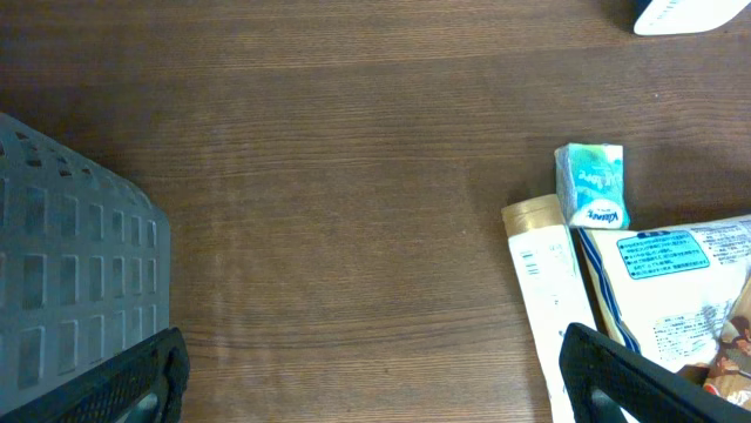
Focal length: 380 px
**Question:** How far is the fingertip position from the packet seen at 669,272 (centimetres)? Digits only.
**Answer:** 30.9

**Question:** how far is the grey basket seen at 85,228 away from the gripper tips
[centimetres] Digits only.
**Answer:** 22.2

